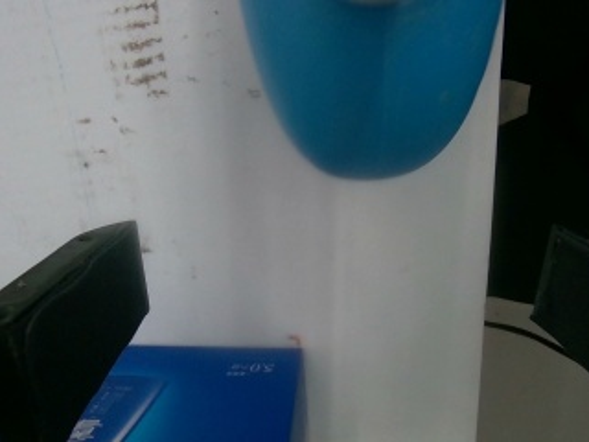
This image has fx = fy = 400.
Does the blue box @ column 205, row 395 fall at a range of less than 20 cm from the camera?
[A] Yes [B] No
[B] No
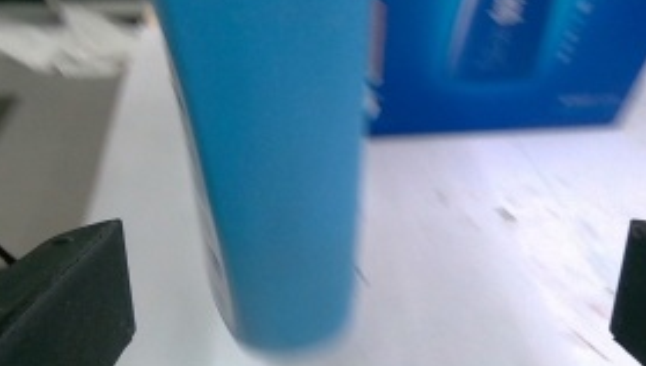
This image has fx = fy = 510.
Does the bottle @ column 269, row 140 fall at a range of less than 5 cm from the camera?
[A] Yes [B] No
[B] No
